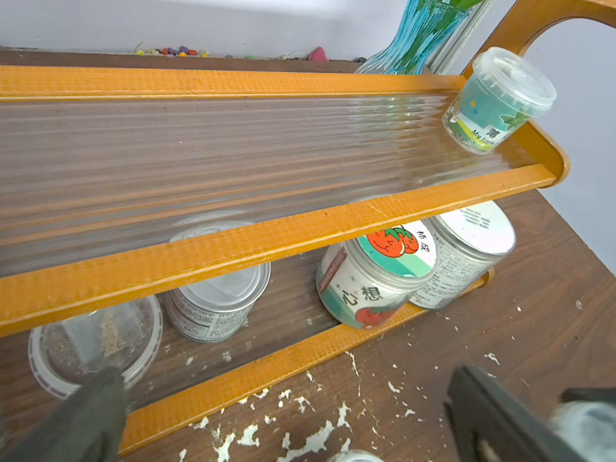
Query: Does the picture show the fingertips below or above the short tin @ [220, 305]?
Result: Below
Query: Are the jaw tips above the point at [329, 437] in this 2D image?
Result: Yes
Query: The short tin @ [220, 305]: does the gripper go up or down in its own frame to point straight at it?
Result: Down
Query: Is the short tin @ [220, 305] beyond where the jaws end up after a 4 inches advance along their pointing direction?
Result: Yes
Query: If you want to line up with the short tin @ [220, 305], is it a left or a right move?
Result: Left!
